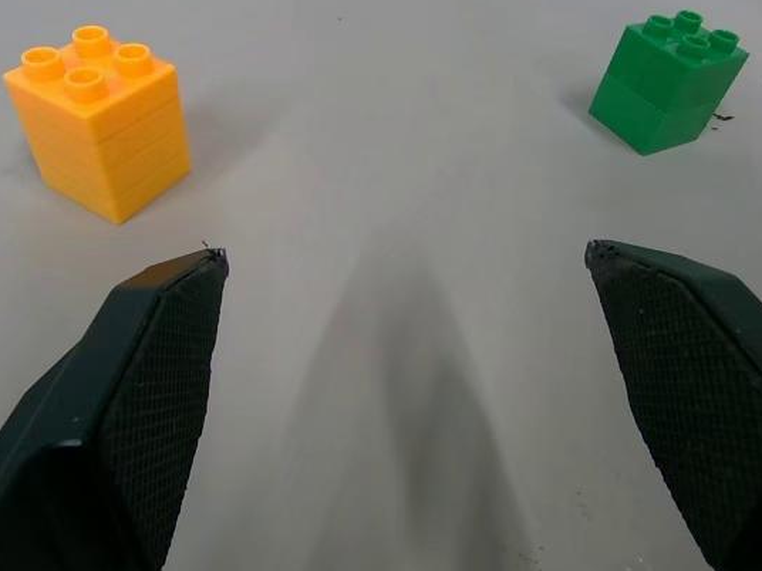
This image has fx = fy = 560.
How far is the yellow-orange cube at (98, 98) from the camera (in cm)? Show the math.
Real size ≈ 5.1 cm
Opposite edges: (74, 35), (141, 207)
Size in pixels = √((141 - 74)² + (207 - 35)²) = 185 px
Depth = focal length × real size / size in pixels = 560 × 5.1 / 185 = 15.4 cm
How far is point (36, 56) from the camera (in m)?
0.149
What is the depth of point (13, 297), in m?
0.145
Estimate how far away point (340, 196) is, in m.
0.181
